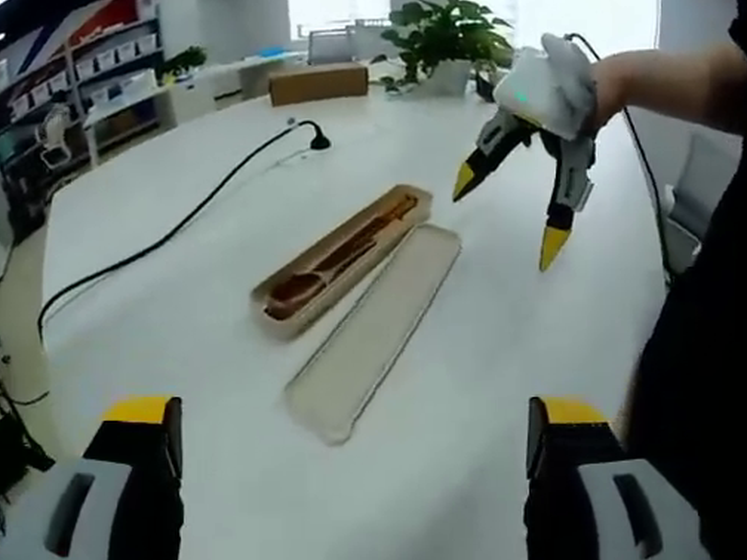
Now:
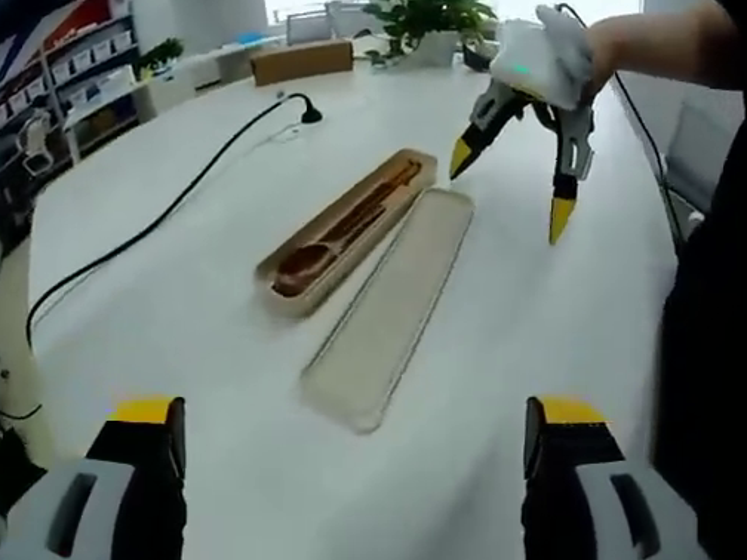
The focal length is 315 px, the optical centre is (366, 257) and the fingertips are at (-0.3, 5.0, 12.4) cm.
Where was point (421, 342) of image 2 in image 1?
[396, 366]
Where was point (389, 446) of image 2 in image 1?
[360, 458]
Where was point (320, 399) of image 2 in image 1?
[299, 413]
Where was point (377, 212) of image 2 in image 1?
[368, 245]
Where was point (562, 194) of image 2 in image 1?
[556, 224]
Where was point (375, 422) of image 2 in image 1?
[346, 436]
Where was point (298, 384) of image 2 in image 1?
[281, 398]
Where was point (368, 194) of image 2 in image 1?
[363, 227]
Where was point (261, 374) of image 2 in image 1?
[249, 386]
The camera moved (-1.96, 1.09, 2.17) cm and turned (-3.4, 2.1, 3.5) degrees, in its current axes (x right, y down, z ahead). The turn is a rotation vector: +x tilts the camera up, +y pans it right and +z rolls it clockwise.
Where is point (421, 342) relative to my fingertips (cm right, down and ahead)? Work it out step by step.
Same point in image 1: (396, 366)
Lens distortion: small
With the camera's turn undone = (396, 366) rotated by (3.4, -2.1, -3.5) degrees = (390, 344)
Shift in x = 390 - 421 = -31 px
Pixels from centre = 390 - 366 = 24 px
Depth = (focal length * move right - pixels from centre * move ahead) / shift = (315 * (-1.96) - 24 * 2.17) / (-31) = (-617.4 - 52.08) / (-31) = -669.48 / (-31) = 21.6 cm
Right of the camera: about 4.0 cm
Down from the camera: about 6.1 cm
From the fingertips = (right, down, depth) - fingertips = (4.0, 6.1, 21.6) - (-0.3, 5.0, 12.4) = (4.3, 1.1, 9.2) cm
Between the fingers? no
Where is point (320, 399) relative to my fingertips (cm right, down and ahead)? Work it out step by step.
Same point in image 1: (299, 413)
Lens distortion: too large to triangulate
Estimated depth: about 17.9 cm
Right of the camera: about -2.8 cm
Down from the camera: about 8.8 cm
From the fingertips = (right, down, depth) - fingertips = (-2.8, 8.8, 17.9) - (-0.3, 5.0, 12.4) = (-2.5, 3.8, 5.5) cm
Between the fingers? no
